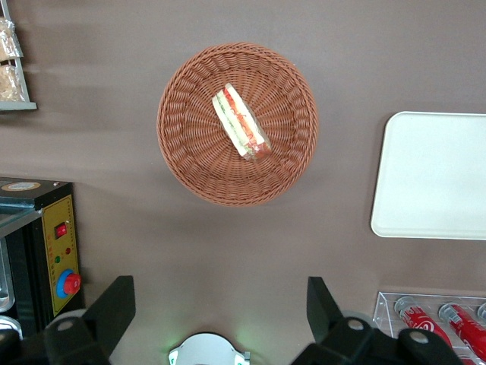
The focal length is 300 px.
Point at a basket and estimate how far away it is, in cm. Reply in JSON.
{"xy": [201, 156], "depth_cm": 59.2}
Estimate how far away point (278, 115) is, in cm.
56.6
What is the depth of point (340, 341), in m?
0.096
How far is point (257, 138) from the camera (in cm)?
46.9
